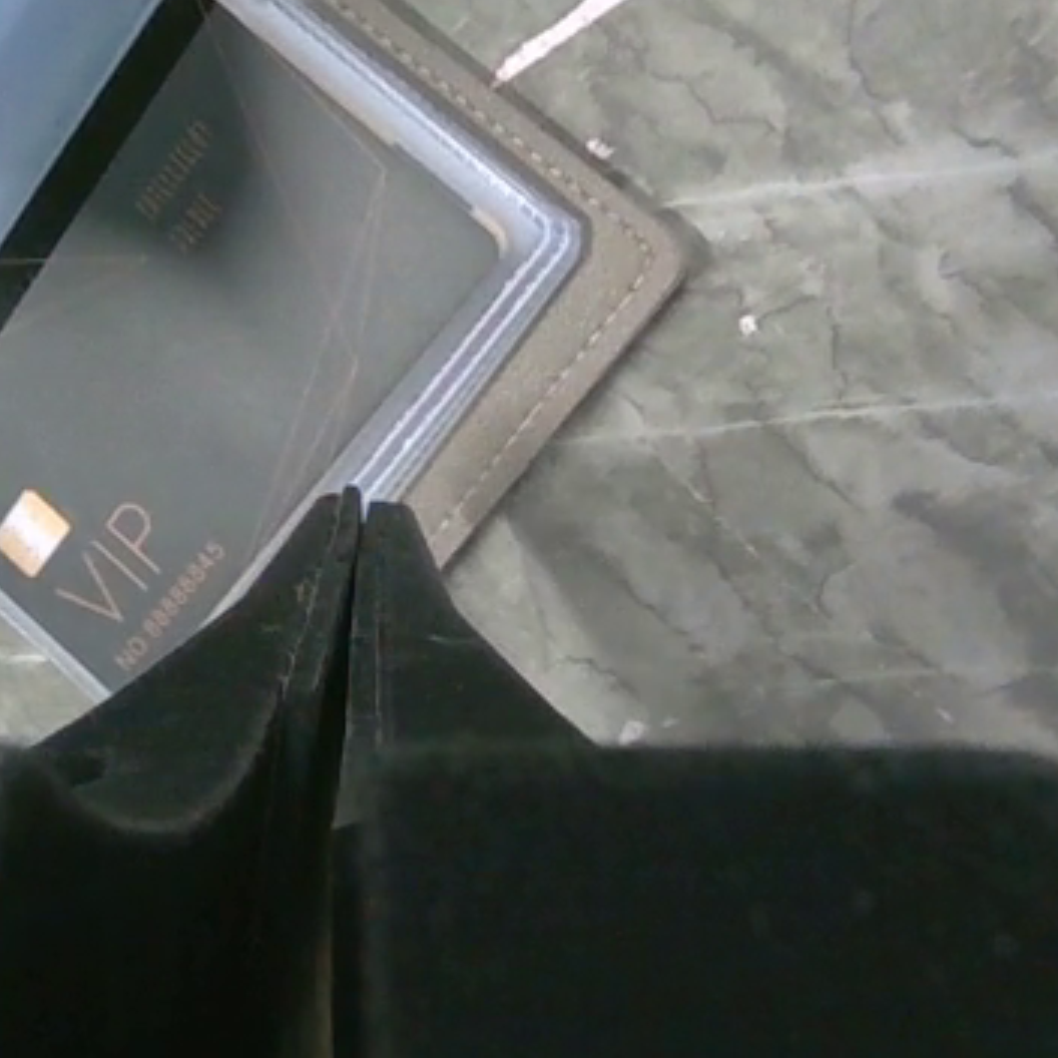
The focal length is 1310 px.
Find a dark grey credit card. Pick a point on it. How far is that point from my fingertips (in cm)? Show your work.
Where the fingertips would meet: pixel (360, 524), depth ≈ 14.9 cm
Dark grey credit card: pixel (241, 262), depth ≈ 16.7 cm
Forward = object depth − fingertip depth = 16.7 − 14.9 = 1.8 cm
Right of the fingertips ≈ -1.6 cm
Down from the fingertips ≈ -3.1 cm
Straight-line distance = √(forward² + right² + down²) = √(1.8² + (-1.6)² + (-3.1)²) = 3.9 cm
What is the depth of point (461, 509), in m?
0.178
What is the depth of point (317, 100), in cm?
16.1
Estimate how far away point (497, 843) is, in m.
0.032
